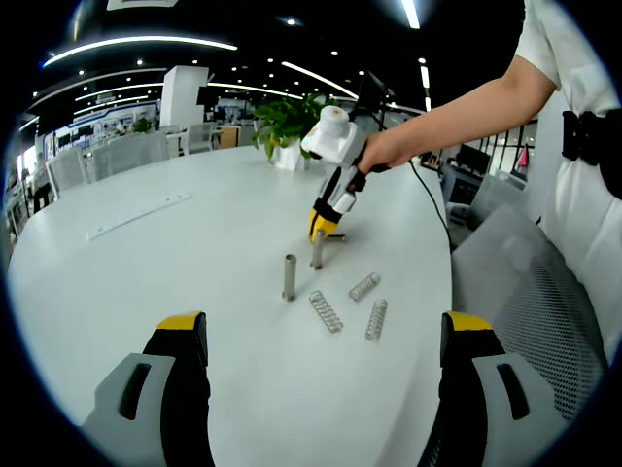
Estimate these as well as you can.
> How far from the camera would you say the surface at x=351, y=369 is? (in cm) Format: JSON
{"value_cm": 15.6}
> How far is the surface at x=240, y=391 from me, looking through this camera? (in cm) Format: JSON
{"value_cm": 12.0}
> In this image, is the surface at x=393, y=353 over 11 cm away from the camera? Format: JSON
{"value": true}
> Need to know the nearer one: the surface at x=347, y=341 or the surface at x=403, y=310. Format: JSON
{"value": "surface at x=347, y=341"}
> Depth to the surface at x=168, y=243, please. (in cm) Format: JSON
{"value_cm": 26.7}
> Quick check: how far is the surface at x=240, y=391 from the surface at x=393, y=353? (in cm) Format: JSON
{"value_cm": 14.9}
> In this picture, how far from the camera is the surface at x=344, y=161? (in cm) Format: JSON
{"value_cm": 27.0}
